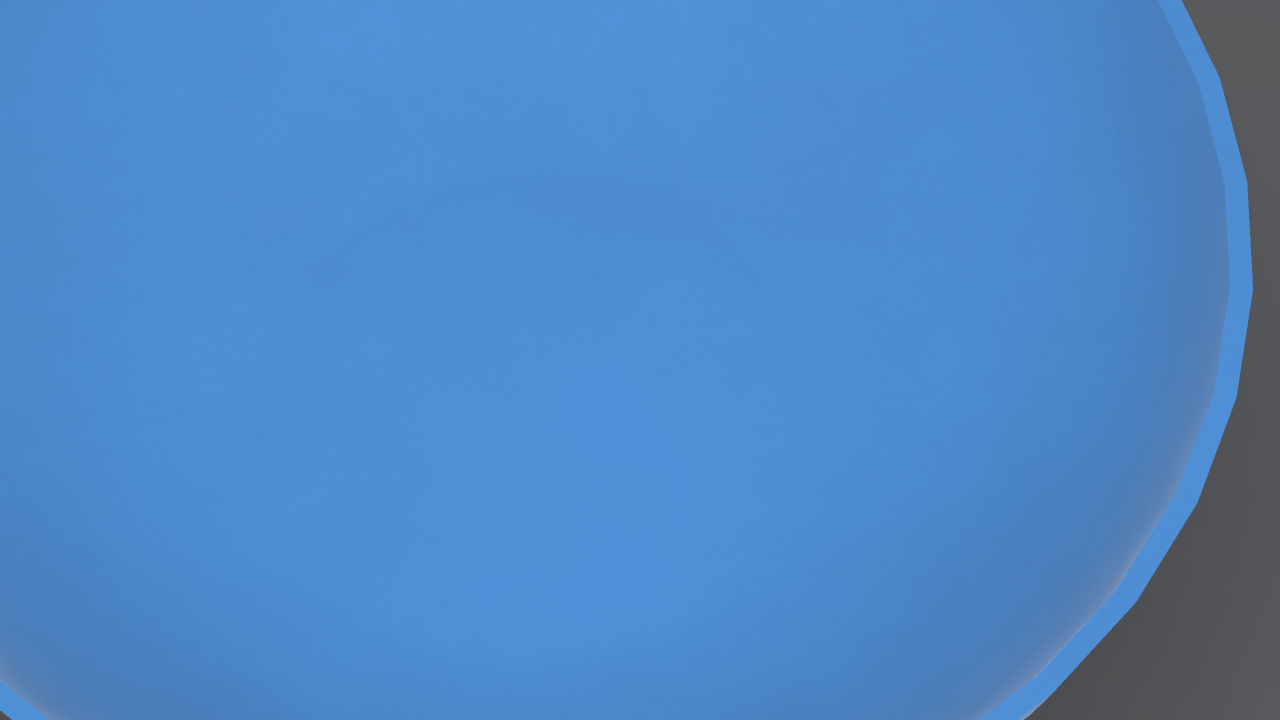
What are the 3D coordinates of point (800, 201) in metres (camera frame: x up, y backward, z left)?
(0.022, -0.804, -0.023)

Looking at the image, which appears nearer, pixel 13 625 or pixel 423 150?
pixel 13 625

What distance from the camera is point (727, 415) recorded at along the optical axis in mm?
788

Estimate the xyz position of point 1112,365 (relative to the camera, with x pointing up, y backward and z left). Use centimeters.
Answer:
(-0.1, -76.8, -6.4)

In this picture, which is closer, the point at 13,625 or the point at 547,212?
the point at 13,625

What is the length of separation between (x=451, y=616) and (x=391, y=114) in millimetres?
81

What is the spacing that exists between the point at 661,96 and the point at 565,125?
1.4 centimetres

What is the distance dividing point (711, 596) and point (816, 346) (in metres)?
0.042

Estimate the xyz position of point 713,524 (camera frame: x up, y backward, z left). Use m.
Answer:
(-0.022, -0.779, -0.010)

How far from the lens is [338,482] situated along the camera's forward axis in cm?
78.3

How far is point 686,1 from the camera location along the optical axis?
813mm

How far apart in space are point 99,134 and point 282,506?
0.198 feet

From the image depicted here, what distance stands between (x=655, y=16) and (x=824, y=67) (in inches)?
1.02

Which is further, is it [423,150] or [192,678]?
[423,150]

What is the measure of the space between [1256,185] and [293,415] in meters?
0.141

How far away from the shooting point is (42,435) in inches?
30.55

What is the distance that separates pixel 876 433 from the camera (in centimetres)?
78.5

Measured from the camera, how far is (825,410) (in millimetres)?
788

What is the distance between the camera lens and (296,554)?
2.549 feet

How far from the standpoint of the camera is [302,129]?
0.809 m

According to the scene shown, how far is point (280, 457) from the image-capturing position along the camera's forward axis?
78.5 centimetres
